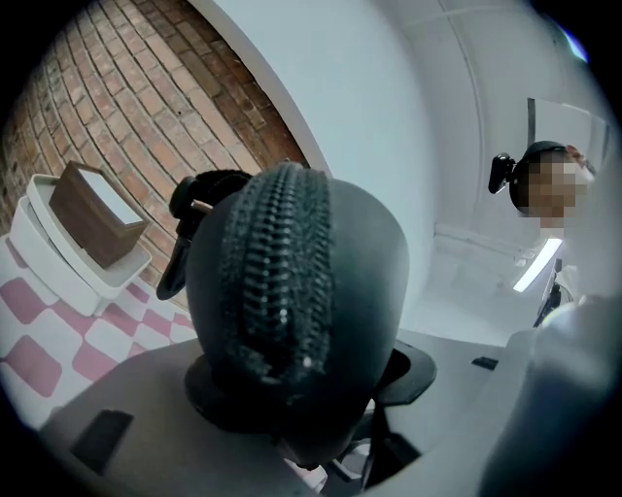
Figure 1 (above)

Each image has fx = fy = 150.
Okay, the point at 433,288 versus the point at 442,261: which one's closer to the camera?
The point at 442,261
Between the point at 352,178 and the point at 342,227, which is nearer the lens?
The point at 342,227
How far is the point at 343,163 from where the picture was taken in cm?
About 45.7 centimetres
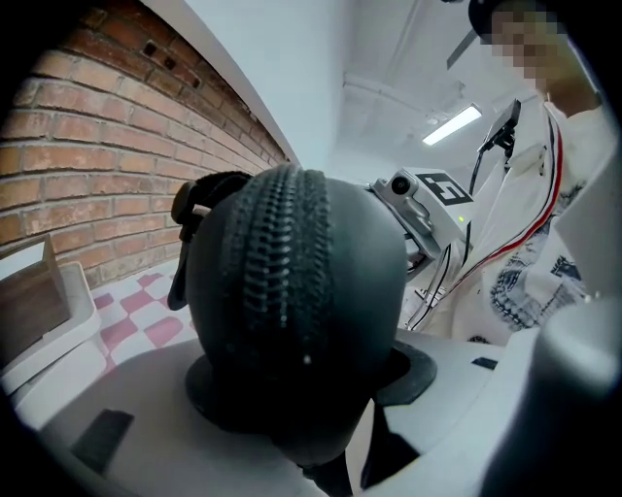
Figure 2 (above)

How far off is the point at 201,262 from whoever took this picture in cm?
About 6.7 centimetres
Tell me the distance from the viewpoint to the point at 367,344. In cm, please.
About 6.3 centimetres
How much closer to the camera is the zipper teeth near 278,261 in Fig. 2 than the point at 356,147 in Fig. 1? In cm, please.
40.8 centimetres
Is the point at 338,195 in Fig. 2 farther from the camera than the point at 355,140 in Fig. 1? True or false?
False
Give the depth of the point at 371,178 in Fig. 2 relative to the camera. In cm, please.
About 306.1 centimetres
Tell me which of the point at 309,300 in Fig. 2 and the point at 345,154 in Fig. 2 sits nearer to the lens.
The point at 309,300 in Fig. 2
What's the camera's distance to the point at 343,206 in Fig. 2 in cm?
About 7.1 centimetres
